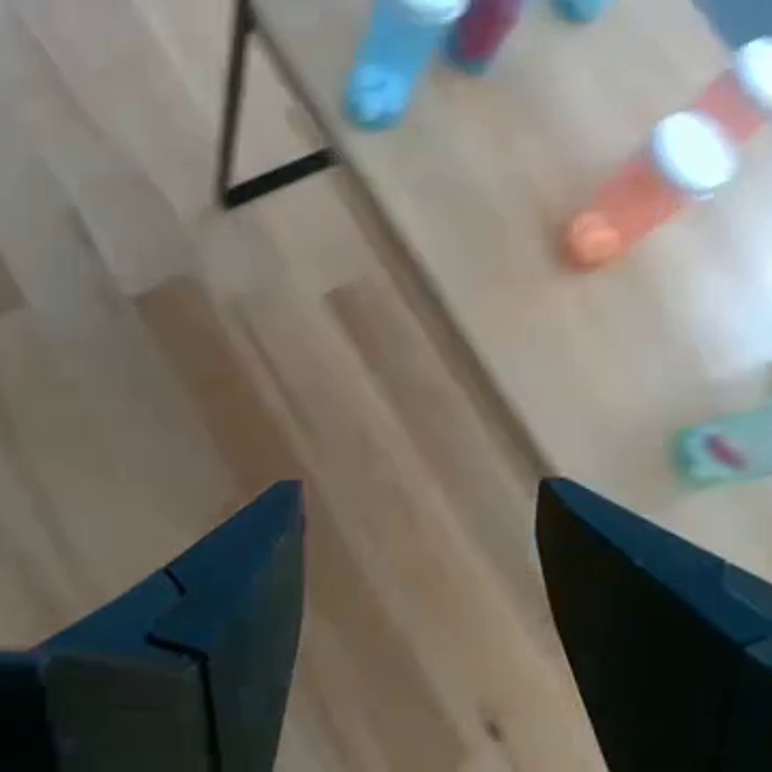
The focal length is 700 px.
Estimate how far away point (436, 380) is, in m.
0.397
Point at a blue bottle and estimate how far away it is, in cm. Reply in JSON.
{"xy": [393, 43], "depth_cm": 21.9}
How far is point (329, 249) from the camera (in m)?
0.402
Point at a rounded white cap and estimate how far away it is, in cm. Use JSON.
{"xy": [693, 149], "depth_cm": 20.7}
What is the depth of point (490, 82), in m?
0.279
